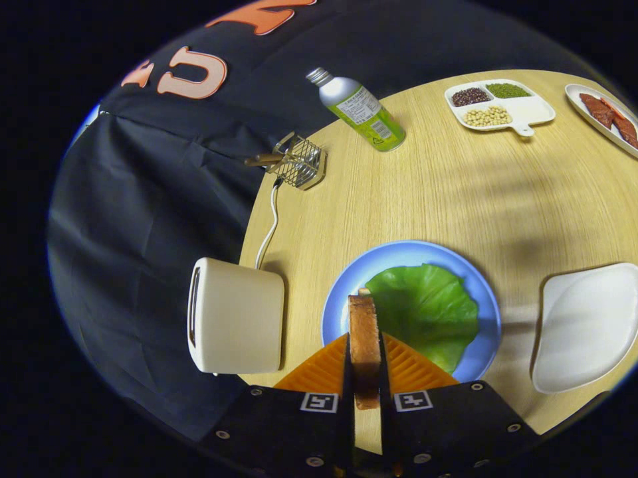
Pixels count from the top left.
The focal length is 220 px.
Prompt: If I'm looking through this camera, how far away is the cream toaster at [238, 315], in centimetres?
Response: 30.8 centimetres

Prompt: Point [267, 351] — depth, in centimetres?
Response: 32.2 centimetres

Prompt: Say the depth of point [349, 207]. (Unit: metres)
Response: 0.345 metres

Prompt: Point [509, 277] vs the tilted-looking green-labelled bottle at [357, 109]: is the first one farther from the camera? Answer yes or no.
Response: no

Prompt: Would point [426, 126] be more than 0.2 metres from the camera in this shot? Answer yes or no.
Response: yes

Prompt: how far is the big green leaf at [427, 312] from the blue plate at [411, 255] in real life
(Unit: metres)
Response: 0.071 metres

